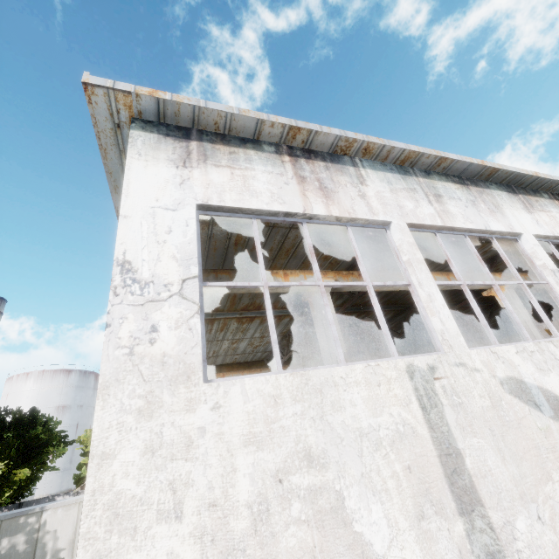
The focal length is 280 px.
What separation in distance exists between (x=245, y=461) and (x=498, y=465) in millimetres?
3294

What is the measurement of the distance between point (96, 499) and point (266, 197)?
4.27m

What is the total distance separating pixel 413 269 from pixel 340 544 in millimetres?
4057

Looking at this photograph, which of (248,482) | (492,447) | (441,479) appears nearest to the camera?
(248,482)

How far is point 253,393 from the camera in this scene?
3.12m

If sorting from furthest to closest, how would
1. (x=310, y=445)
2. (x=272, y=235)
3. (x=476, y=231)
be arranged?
(x=272, y=235), (x=476, y=231), (x=310, y=445)

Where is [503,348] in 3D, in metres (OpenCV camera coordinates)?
(3.76, 1.15, 4.70)

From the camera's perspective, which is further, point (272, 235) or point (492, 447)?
point (272, 235)

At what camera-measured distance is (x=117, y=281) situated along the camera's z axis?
3.29 meters

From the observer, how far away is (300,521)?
2.67 meters

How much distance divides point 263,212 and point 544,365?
5.47 meters

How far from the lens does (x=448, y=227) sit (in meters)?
6.14

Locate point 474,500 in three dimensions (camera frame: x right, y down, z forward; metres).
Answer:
(2.28, 2.59, 3.26)

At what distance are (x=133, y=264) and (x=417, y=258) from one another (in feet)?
15.4

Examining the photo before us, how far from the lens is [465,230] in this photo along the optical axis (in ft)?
20.9

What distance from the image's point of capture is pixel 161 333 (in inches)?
124

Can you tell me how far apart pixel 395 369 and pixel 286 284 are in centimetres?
193

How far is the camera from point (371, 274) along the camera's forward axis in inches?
344

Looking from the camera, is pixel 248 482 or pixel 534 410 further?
pixel 534 410

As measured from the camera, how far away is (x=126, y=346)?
9.76ft

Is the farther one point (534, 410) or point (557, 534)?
point (534, 410)

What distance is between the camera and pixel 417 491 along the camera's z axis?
312 centimetres

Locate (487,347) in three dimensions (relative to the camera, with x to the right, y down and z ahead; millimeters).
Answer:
(3587, 1166, 4812)
